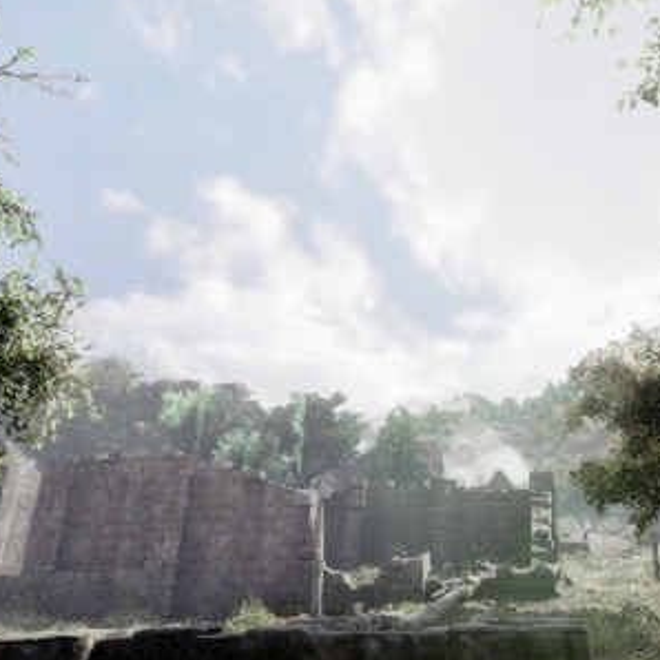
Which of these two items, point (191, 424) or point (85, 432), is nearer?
point (191, 424)

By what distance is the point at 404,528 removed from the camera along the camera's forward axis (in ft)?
120

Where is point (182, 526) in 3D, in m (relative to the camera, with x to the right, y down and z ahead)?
(-5.23, 7.29, 29.57)

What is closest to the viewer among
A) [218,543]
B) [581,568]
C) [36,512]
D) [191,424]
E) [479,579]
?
[479,579]

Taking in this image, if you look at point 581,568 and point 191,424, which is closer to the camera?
point 581,568

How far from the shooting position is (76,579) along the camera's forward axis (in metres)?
30.3

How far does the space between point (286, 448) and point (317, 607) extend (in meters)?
49.7

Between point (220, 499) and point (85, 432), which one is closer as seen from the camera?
point (220, 499)

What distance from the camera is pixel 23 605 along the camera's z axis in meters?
28.6

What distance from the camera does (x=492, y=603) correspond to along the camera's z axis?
24564 mm

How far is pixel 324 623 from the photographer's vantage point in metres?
17.0

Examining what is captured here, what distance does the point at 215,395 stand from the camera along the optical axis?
3004 inches

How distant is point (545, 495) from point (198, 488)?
48.8 ft

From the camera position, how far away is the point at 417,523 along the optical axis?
3641 centimetres

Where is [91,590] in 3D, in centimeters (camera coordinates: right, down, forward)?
(-849, 957, 3007)

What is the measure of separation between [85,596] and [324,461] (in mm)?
44153

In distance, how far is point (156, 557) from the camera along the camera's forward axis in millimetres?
29424

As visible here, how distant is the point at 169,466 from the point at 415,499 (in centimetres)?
1258

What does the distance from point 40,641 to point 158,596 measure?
2209 centimetres

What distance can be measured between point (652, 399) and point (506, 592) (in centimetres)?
900

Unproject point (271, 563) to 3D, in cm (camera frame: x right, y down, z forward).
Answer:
(-184, 856, 2842)

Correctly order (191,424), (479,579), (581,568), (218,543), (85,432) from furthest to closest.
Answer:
(85,432) > (191,424) > (581,568) > (218,543) > (479,579)

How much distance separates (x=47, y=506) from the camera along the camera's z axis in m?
31.6
